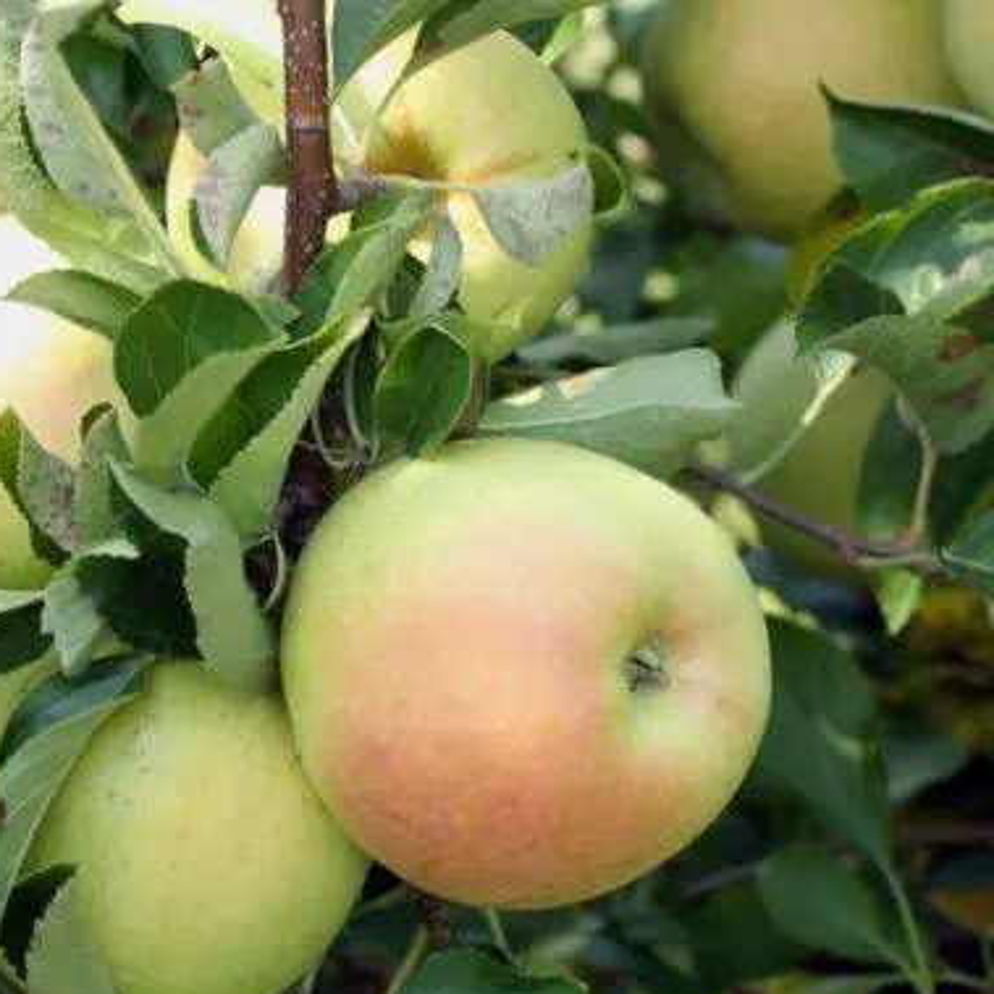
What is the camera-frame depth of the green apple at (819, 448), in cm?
75.9
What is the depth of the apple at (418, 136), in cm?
57.3
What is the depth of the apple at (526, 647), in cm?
51.6
